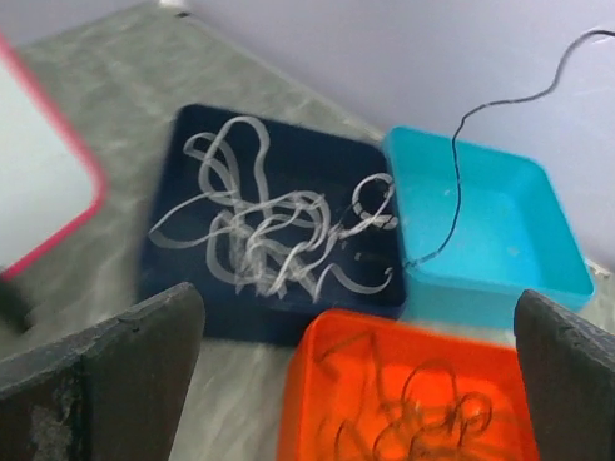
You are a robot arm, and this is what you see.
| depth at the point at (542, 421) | 11.6 cm |
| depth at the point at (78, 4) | 56.7 cm |
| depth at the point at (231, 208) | 45.5 cm |
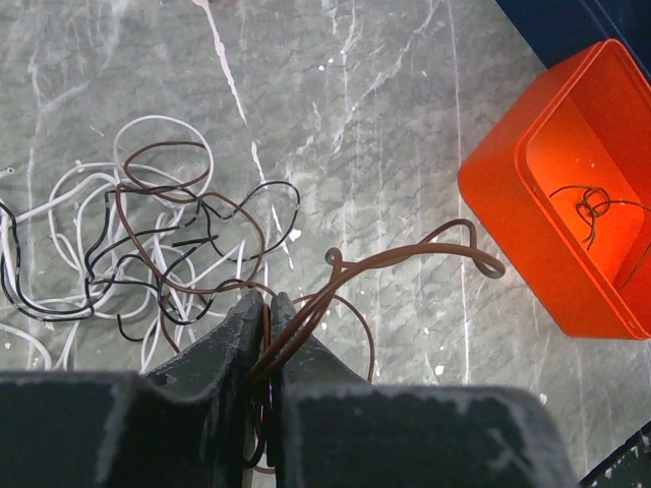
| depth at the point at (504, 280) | 36.0 cm |
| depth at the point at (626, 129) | 42.5 cm |
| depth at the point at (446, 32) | 37.3 cm |
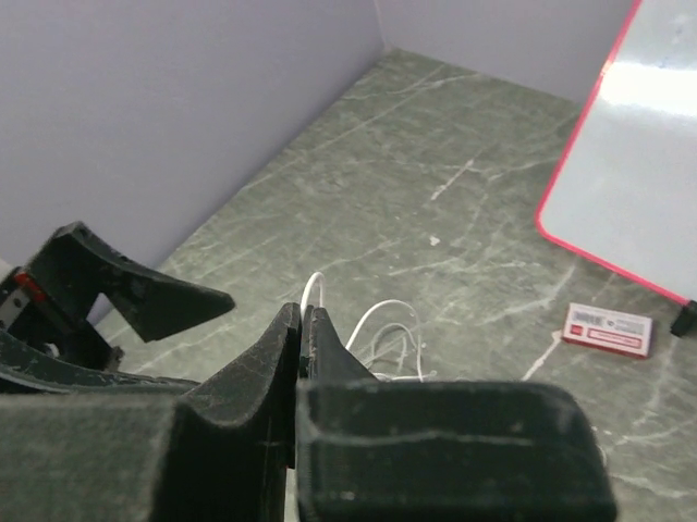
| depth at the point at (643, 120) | 45.1 cm |
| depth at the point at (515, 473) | 3.0 cm |
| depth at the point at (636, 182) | 45.9 cm |
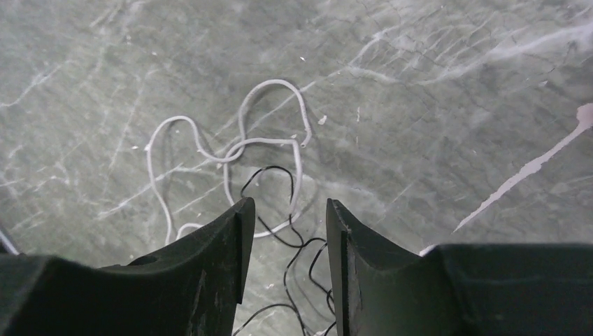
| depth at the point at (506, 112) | 15.6 cm |
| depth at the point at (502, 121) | 15.8 cm |
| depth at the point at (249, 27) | 19.4 cm |
